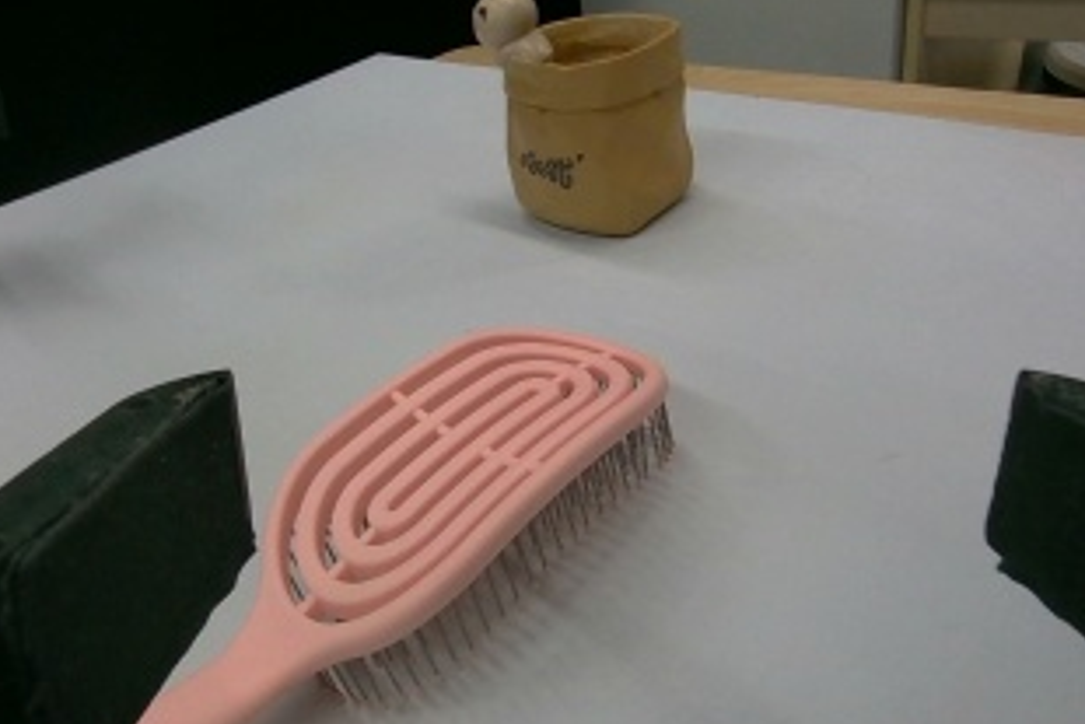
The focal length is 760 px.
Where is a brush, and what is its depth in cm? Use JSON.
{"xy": [442, 487], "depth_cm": 18.0}
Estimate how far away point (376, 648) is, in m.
0.156
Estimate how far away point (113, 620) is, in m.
0.068
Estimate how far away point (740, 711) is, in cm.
15.6
